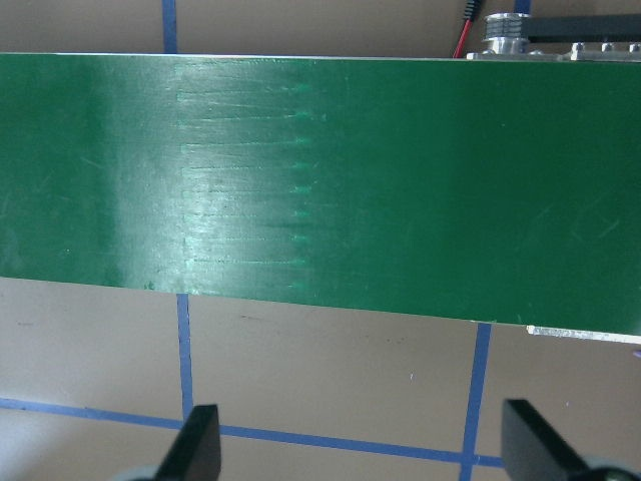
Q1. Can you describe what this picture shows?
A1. A green conveyor belt runs across a tan surface marked with blue lines, with a pulley and black drive belt at the top right and two dark gripper fingers at the bottom edge.

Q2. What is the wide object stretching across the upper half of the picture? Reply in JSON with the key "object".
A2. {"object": "green conveyor belt"}

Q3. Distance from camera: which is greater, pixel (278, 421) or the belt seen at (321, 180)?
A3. pixel (278, 421)

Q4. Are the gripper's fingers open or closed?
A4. Open, spread apart

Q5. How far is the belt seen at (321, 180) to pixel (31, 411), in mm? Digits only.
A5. 376

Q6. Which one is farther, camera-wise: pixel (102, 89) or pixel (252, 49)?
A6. pixel (252, 49)

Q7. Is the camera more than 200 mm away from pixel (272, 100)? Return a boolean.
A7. True

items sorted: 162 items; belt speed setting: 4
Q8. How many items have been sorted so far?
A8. So far, 162 items have been sorted.

